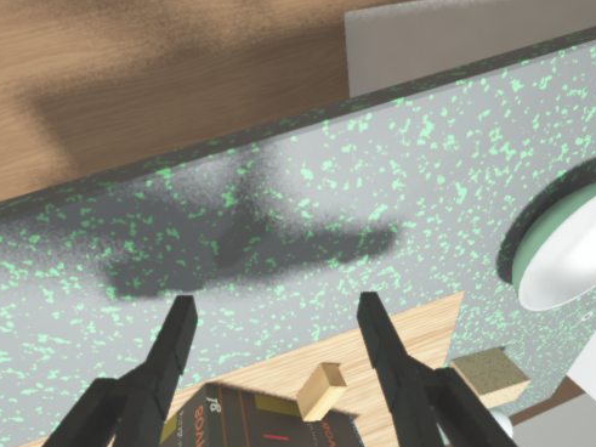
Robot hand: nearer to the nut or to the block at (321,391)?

The closer one is the block.

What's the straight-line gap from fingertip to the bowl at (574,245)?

The bowl is 10.7 inches away.

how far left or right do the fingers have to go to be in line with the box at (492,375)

Roughly 8.5 inches to the right for the box at (492,375).

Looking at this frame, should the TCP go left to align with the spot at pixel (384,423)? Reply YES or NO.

NO

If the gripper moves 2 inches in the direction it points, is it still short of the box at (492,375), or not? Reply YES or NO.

YES

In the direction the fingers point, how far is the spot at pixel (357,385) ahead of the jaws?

Looks like 2.2 inches.

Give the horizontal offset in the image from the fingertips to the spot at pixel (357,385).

2.9 inches to the right, approximately.

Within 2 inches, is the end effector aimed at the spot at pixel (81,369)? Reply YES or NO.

NO

